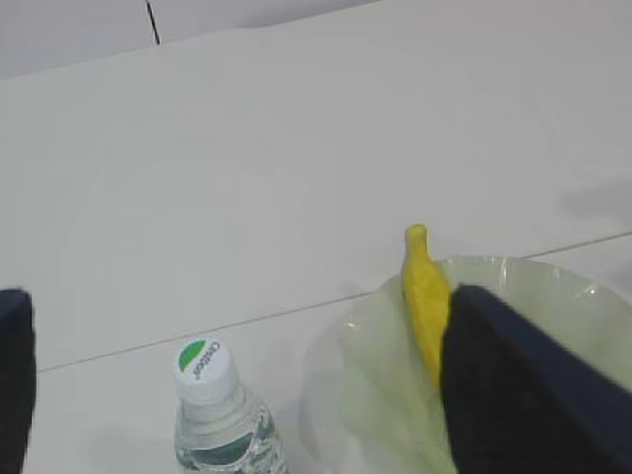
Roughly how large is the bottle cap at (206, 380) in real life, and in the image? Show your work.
Physical span ≈ 3.1 cm
Edges: (206, 339), (206, 403)
Span in pixels = 403 - 339 = 64 px
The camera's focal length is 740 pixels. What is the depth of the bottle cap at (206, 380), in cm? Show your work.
Distance from the camera = focal length · physical span / span in pixels = 740 · 3.1 / 64 = 35.8 cm
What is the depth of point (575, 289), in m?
0.55
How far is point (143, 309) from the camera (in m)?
0.68
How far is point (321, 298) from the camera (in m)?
0.66
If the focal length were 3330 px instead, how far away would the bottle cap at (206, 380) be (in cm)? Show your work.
Distance from the camera = focal length · physical span / span in pixels = 3330 · 3.1 / 64 = 161.3 cm
